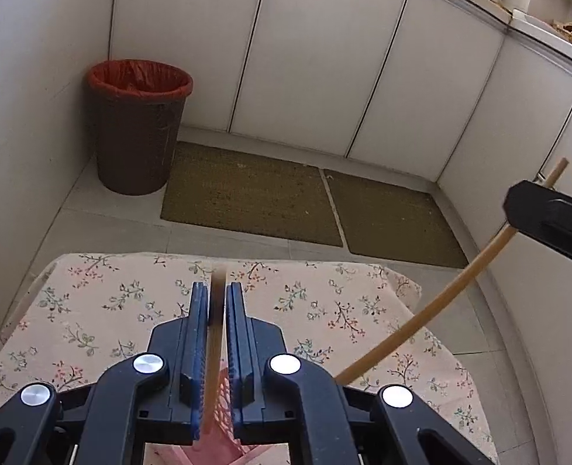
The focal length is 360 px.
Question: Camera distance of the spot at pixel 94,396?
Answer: 63 millimeters.

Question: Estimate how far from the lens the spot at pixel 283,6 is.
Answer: The spot at pixel 283,6 sits about 833 millimeters away.

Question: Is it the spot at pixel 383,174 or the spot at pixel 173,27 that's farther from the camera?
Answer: The spot at pixel 383,174 is more distant.

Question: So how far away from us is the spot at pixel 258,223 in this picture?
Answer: Approximately 957 millimeters.

